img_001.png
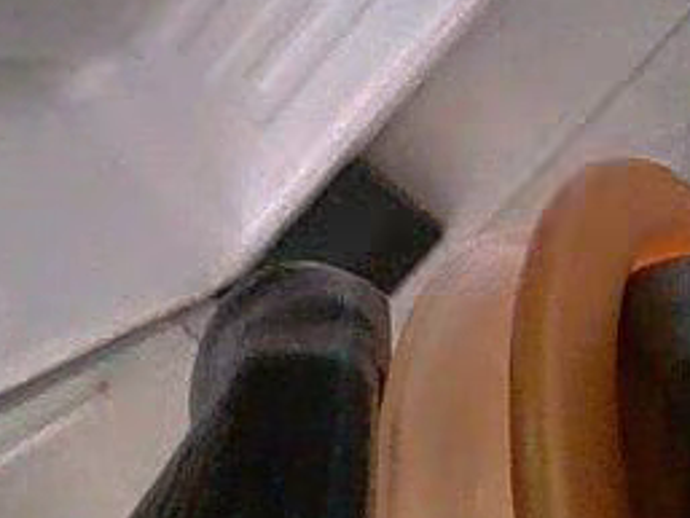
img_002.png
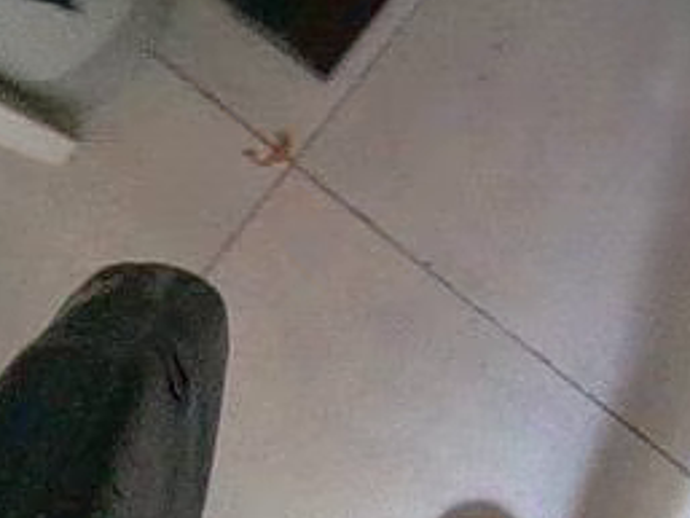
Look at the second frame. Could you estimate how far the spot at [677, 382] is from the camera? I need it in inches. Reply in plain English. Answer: Somewhere near 25.6 inches.
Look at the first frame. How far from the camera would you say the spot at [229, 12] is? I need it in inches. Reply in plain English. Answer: It's about 23.0 inches away.
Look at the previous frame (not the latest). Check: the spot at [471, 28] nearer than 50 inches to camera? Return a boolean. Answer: true
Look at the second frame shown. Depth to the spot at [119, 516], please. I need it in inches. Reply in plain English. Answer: 2.7 inches, roughly.
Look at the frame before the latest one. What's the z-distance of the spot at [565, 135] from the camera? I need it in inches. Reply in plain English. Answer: About 24.7 inches from the camera.
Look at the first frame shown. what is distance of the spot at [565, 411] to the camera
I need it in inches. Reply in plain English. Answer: About 3.1 inches from the camera.
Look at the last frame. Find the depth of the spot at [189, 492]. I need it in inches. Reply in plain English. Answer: I'd estimate 3.6 inches.
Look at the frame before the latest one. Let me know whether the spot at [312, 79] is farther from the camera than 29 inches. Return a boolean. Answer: false
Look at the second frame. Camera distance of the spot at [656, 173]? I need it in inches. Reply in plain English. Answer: 26.1 inches.
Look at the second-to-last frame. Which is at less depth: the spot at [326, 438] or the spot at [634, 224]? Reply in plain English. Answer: The spot at [326, 438], it seems.
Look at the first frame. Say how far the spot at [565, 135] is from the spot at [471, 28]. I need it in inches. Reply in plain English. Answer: 3.2 inches or so.
